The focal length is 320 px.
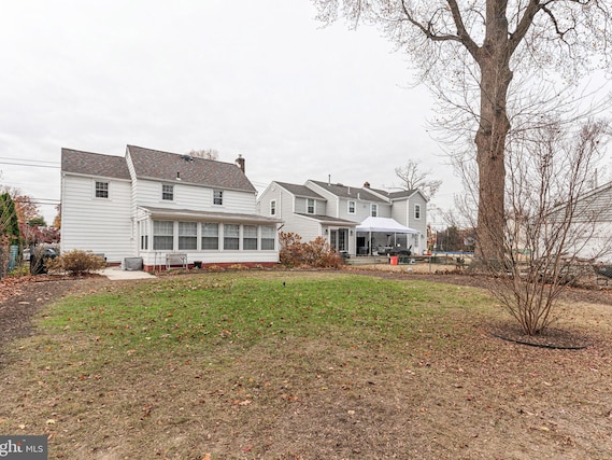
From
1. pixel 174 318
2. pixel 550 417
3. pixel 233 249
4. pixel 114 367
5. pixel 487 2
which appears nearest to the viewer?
pixel 550 417

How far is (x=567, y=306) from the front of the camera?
7515 mm

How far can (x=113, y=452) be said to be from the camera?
90.9 inches

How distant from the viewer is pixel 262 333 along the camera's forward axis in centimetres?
522

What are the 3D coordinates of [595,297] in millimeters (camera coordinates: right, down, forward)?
(8138, 1908, 8750)

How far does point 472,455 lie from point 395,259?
18.5 meters

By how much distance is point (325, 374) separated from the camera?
3671 mm

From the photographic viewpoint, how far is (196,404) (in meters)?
3.01

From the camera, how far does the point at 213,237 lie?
17756 millimetres

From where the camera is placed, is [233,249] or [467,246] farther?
[233,249]

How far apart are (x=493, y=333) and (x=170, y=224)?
49.7ft

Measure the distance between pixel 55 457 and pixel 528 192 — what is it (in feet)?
19.6

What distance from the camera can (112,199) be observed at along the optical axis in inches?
724

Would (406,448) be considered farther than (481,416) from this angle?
No

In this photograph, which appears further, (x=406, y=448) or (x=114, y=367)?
(x=114, y=367)

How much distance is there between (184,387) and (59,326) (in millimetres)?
3713

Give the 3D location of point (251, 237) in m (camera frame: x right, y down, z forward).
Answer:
(-3.18, 0.45, 18.88)

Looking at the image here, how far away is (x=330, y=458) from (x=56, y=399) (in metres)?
2.67

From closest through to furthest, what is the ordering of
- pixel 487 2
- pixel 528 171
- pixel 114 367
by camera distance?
1. pixel 114 367
2. pixel 528 171
3. pixel 487 2

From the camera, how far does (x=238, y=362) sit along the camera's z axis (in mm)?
4036

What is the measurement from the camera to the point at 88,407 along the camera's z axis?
296cm

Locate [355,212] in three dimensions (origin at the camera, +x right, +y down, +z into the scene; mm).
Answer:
(4392, -1508, 28219)

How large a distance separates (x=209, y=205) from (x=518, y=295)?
18306mm
